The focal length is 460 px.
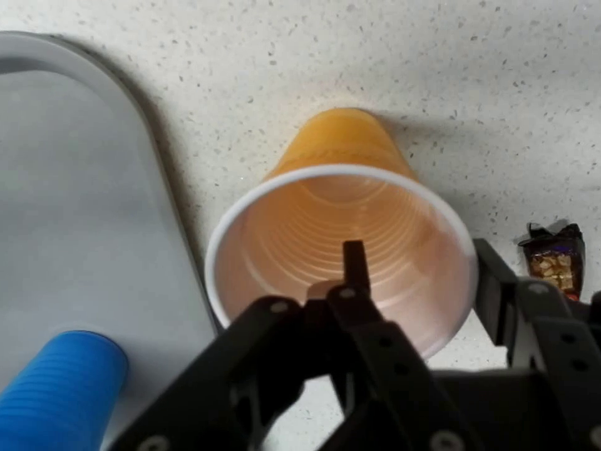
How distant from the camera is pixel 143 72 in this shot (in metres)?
0.240

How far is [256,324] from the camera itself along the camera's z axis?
113mm

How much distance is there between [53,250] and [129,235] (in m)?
0.052

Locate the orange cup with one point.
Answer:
(341,141)

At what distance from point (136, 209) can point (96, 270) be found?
2.26 inches

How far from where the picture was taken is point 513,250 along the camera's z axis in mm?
282

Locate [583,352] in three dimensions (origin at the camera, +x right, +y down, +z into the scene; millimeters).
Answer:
(56, 25, 86)

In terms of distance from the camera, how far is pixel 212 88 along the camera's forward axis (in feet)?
0.792

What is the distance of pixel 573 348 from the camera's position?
0.088 m

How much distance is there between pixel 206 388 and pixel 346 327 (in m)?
0.033

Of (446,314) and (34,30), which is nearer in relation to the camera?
(446,314)

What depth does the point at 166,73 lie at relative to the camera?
0.785 feet

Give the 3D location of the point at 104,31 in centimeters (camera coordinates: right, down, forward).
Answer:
(-9.6, -9.5, 23.1)

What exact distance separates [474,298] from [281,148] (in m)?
0.143

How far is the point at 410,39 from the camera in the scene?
0.730ft

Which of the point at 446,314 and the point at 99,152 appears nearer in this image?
the point at 446,314

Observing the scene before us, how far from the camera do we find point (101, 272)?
306mm

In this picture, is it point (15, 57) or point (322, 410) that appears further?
point (322, 410)
